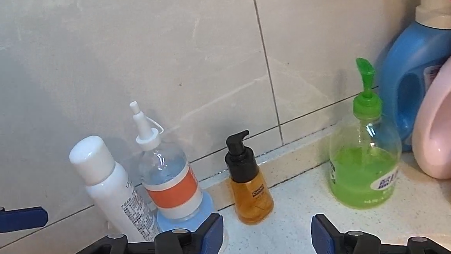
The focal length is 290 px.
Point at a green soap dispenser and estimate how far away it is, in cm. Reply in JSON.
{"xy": [364, 147], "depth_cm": 29.1}
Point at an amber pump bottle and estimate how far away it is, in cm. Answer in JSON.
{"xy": [250, 191], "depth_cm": 31.2}
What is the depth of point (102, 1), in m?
0.199
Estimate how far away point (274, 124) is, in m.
0.350
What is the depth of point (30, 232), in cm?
27.3
